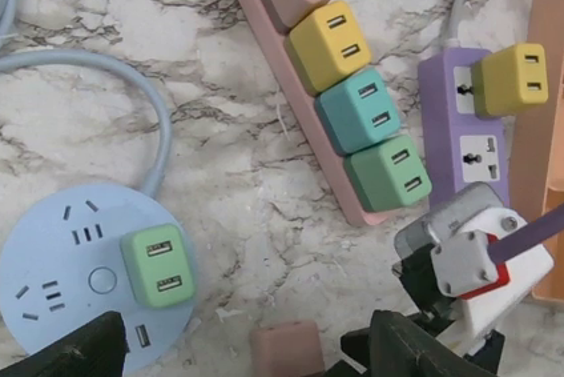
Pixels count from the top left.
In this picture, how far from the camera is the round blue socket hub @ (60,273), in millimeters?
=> 310 mm.
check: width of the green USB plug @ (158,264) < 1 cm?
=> No.
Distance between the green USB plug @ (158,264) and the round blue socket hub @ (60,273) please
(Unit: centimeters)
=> 6.4 cm.
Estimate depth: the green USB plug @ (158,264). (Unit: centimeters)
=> 28.4 cm.
